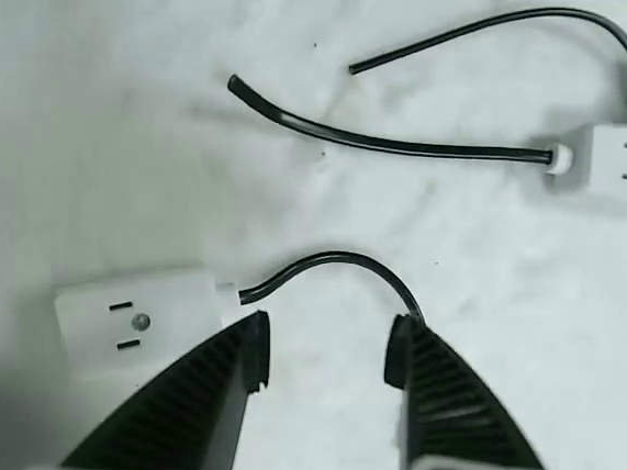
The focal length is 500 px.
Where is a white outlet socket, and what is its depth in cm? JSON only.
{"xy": [141, 321], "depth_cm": 17.3}
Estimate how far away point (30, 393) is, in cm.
16.7
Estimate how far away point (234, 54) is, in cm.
18.1
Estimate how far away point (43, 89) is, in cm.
16.9
